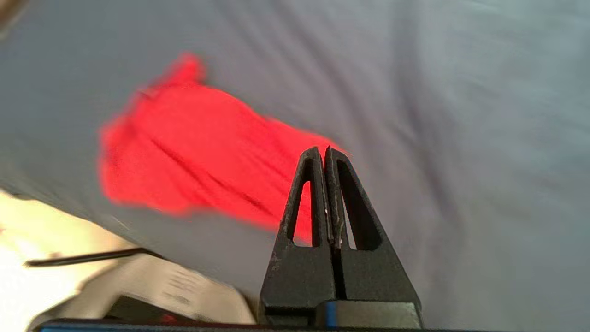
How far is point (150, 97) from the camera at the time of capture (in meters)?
0.454

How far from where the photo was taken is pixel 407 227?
1.320 ft

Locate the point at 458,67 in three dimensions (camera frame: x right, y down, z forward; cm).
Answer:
(27.7, -16.9, 50.2)

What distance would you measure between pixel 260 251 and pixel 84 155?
303 mm

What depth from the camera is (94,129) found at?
17.77 inches

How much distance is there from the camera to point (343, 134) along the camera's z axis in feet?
1.483

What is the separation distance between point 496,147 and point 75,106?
2.147 feet

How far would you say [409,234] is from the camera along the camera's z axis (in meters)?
0.399

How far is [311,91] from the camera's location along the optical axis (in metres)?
0.478

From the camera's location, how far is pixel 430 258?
38.9 centimetres

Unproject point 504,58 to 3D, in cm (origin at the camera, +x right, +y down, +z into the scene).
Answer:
(36.6, -18.9, 51.5)

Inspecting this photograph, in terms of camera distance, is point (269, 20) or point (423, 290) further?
point (269, 20)

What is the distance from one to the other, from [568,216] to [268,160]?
1.439ft

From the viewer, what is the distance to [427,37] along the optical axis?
1.700 feet

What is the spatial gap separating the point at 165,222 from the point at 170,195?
51 millimetres

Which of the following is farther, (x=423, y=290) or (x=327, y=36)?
(x=327, y=36)

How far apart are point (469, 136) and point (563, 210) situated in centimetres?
16.5

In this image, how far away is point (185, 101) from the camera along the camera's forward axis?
1.461ft

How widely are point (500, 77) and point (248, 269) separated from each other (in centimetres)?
51.4

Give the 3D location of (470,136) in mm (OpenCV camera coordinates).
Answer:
(270, -47, 457)
